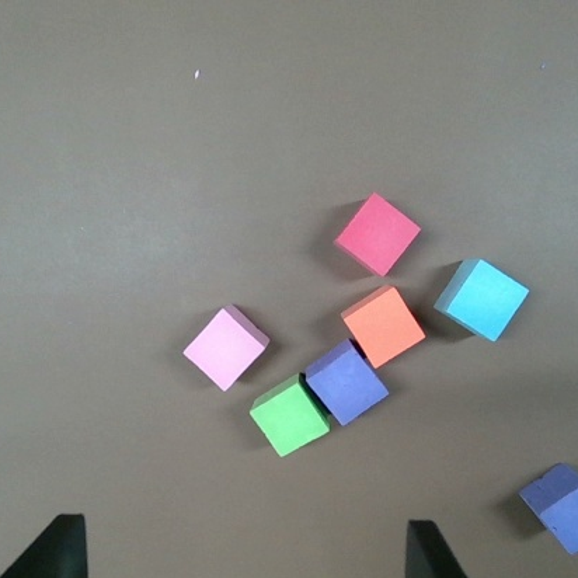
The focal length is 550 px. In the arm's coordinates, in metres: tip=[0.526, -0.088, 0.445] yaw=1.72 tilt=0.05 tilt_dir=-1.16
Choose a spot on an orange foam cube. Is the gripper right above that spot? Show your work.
Orange foam cube: at (380, 321)
Where the gripper would land: (290, 357)
Offset right in the image ≈ 0.092 m
Offset up in the image ≈ 0.043 m
Image right, in the arm's axes = (cos(yaw), sin(yaw)) = (cos(1.72), sin(1.72)) = (-0.149, 0.989)
Image up, in the arm's axes = (-sin(yaw), cos(yaw)) = (-0.989, -0.149)
Move = offset right * image right + offset up * image up = 0.092 * (-0.149, 0.989) + 0.043 * (-0.989, -0.149) = (-0.056, 0.085) m
New position = tip + move = (0.526, -0.088) + (-0.056, 0.085) = (0.470, -0.003) m
Length of the move = sqrt((-0.056)^2 + 0.085^2) = 0.102 m
Lined up (within 0.02 m)? 0.102 >= 0.02, so no
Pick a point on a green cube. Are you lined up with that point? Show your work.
Green cube: at (286, 413)
Where the gripper would land: (290, 357)
Offset right in the image ≈ -0.003 m
Offset up in the image ≈ -0.050 m
Image right, in the arm's axes = (cos(yaw), sin(yaw)) = (cos(1.72), sin(1.72)) = (-0.149, 0.989)
Image up, in the arm's axes = (-sin(yaw), cos(yaw)) = (-0.989, -0.149)
Move = offset right * image right + offset up * image up = -0.003 * (-0.149, 0.989) + (-0.050) * (-0.989, -0.149) = (0.050, 0.004) m
New position = tip + move = (0.526, -0.088) + (0.050, 0.004) = (0.576, -0.084) m
Length of the move = sqrt(0.050^2 + 0.004^2) = 0.050 m
Lined up (within 0.02 m)? 0.050 >= 0.02, so no
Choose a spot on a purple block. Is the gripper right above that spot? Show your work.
Purple block: at (343, 379)
Where the gripper would land: (290, 357)
Offset right in the image ≈ 0.054 m
Offset up in the image ≈ -0.015 m
Image right, in the arm's axes = (cos(yaw), sin(yaw)) = (cos(1.72), sin(1.72)) = (-0.149, 0.989)
Image up, in the arm's axes = (-sin(yaw), cos(yaw)) = (-0.989, -0.149)
Move = offset right * image right + offset up * image up = 0.054 * (-0.149, 0.989) + (-0.015) * (-0.989, -0.149) = (0.007, 0.056) m
New position = tip + move = (0.526, -0.088) + (0.007, 0.056) = (0.533, -0.032) m
Length of the move = sqrt(0.007^2 + 0.056^2) = 0.056 m
Lined up (within 0.02 m)? 0.056 >= 0.02, so no
